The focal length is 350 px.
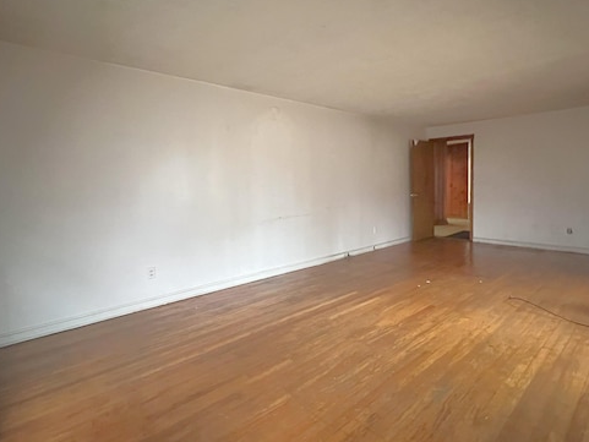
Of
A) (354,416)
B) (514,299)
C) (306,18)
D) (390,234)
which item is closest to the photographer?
(354,416)

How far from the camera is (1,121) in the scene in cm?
296

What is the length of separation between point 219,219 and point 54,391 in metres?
2.35

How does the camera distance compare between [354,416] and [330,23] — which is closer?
[354,416]

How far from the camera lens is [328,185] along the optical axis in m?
5.58

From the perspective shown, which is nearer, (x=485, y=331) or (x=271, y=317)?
(x=485, y=331)

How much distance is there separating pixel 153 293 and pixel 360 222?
3.62 meters

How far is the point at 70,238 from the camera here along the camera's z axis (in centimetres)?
328

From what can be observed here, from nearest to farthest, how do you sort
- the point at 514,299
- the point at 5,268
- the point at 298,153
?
1. the point at 5,268
2. the point at 514,299
3. the point at 298,153

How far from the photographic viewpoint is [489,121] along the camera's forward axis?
645 cm

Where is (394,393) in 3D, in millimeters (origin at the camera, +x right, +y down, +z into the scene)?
(603, 1031, 2040)

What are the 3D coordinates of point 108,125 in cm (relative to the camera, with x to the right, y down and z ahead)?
(-172, -88, 345)

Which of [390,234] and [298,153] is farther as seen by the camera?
[390,234]

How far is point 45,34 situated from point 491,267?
17.9 ft

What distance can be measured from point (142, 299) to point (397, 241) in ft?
15.9

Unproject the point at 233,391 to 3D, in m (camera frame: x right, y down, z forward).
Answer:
(-0.37, 1.05, 2.18)

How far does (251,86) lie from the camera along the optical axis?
4.22 meters

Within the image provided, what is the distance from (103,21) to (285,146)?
106 inches

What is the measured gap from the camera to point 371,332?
2898mm

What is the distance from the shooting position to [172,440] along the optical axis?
1780 mm

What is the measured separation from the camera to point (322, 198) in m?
5.50

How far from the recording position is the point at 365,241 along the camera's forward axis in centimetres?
625

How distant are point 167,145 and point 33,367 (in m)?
2.27
